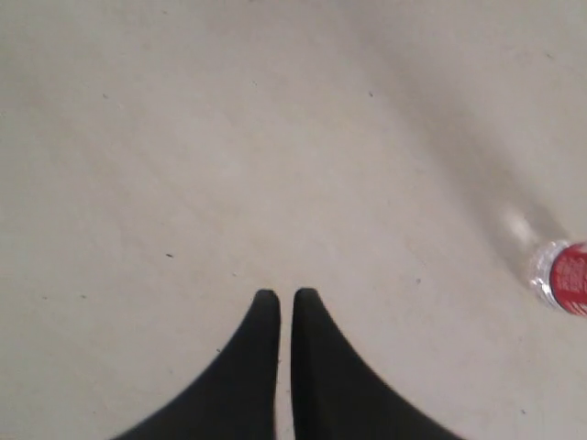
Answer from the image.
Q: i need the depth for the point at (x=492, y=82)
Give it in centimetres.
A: It's roughly 41 cm from the lens.
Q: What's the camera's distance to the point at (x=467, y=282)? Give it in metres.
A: Approximately 0.40 m.
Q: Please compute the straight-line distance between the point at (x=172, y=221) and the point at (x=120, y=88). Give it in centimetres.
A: It's about 12 cm.
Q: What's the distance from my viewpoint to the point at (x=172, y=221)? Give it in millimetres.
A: Somewhere near 379 mm.
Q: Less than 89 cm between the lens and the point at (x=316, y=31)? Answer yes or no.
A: yes
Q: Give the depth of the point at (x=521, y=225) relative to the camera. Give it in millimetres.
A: Approximately 404 mm.
